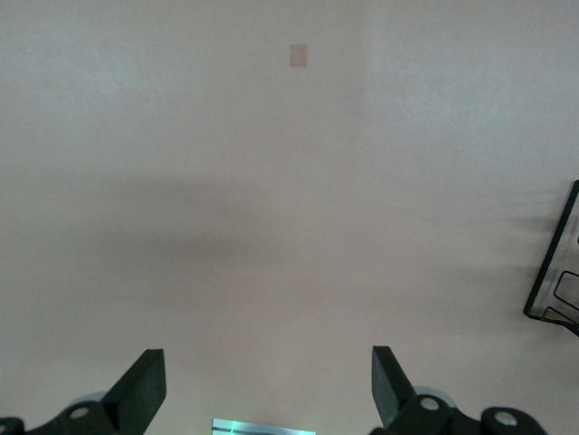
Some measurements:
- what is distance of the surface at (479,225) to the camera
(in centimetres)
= 54
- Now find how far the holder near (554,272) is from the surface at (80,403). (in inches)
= 26
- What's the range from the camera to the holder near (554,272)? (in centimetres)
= 55
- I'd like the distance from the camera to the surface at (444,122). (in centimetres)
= 50
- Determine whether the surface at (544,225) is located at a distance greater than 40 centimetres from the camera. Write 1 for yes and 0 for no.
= 1
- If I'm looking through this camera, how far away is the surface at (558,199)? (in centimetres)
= 52
